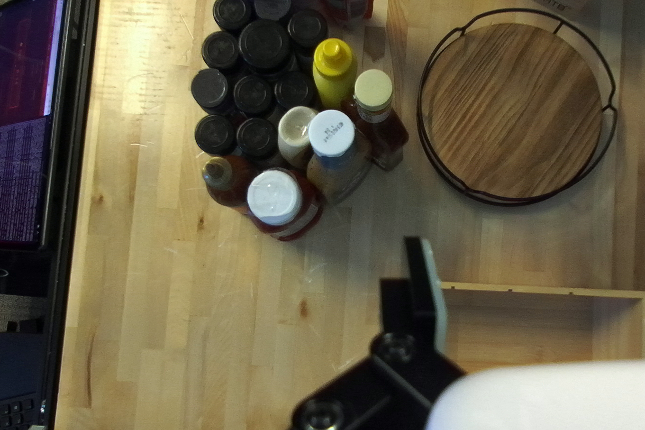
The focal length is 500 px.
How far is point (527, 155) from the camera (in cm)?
62.1
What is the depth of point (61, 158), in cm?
64.3
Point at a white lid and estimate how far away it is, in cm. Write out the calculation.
Pixel: (273, 192)
Endpoints: (253, 180), (296, 214)
Span in pixels = √((296 − 253)² + (214 − 180)²) = 55 px
Real span ≈ 5.5 cm
Distance from the camera = focal length × real span / span in pixels = 500 × 5.5 / 55 = 50.0 cm
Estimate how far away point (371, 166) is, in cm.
64.7
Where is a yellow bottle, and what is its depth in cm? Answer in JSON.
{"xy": [333, 56], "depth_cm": 49.8}
